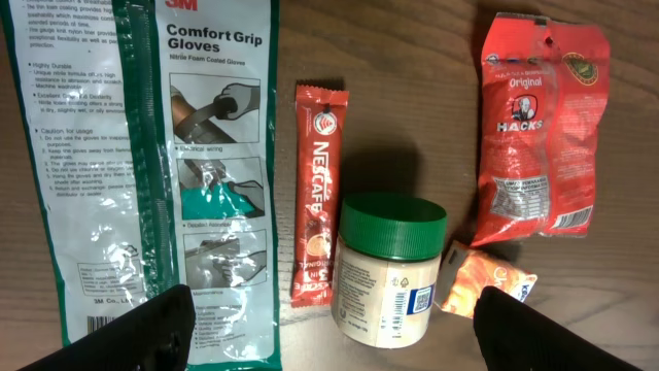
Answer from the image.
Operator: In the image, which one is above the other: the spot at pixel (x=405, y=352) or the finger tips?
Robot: The finger tips appear above the spot at pixel (x=405, y=352) in the image.
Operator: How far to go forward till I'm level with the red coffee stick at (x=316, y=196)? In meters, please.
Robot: About 0.125 m along the axis.
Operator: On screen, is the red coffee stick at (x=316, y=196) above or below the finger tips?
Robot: The red coffee stick at (x=316, y=196) appears above the finger tips in the image.
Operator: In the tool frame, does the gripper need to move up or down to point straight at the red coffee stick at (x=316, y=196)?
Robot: It's down in the gripper's frame.
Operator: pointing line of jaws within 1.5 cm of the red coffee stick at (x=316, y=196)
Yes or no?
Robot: No
